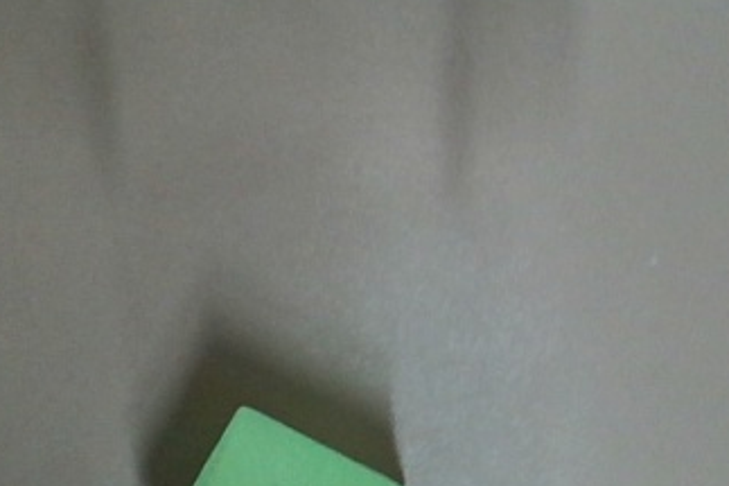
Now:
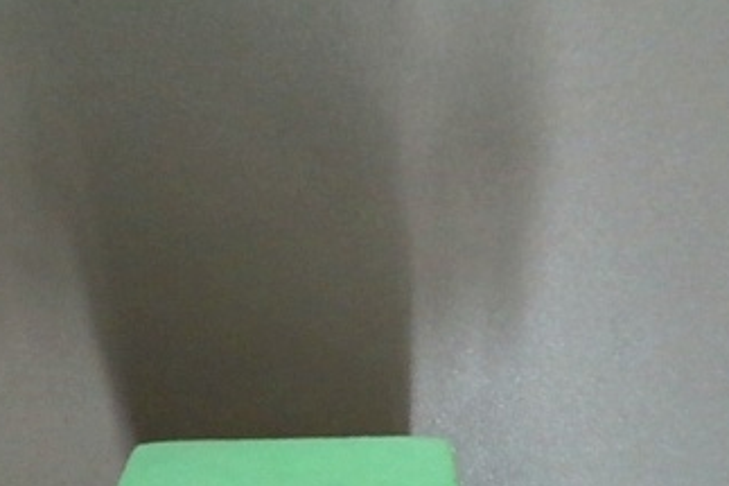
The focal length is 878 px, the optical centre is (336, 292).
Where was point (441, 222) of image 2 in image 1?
[127, 413]
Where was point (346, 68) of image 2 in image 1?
[60, 313]
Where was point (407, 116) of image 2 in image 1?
[101, 346]
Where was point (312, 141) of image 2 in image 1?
[39, 356]
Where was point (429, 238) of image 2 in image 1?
[120, 422]
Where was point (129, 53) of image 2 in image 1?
out of view
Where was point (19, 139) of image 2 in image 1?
out of view
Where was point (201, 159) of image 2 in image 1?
out of view
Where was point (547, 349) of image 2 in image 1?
out of view
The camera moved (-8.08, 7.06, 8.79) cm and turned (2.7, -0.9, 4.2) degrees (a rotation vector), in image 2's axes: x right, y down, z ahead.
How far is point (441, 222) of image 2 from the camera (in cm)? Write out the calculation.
Match in image 1: (127, 413)
Lens distortion: small
With the camera's turn undone = (127, 413) rotated by (-2.7, 0.9, -4.2) degrees = (151, 470)
Disparity in x = 151 - 441 = -290 px
Pixels from centre = 151 - 336 = -185 px
Depth = (focal length * move right - pixels from centre * move ahead) / disparity = (878 * (-8.08) - (-185) * 8.79) / (-290) = (-7094.24 - (-1626.15)) / (-290) = -5468.09 / (-290) = 18.9 cm
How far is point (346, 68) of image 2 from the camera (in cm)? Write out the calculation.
Match in image 1: (60, 313)
Lens distortion: small
With the camera's turn undone = (60, 313) rotated by (-2.7, 0.9, -4.2) degrees = (78, 374)
Disparity in y = 374 - 68 = 306 px
Pixels from centre = 374 - 292 = 82 px
Depth = (focal length * move down - pixels from centre * move ahead) / disparity = (878 * 7.06 - 82 * 8.79) / 306 = (6198.68 - 720.78) / 306 = 5477.9 / 306 = 17.9 cm
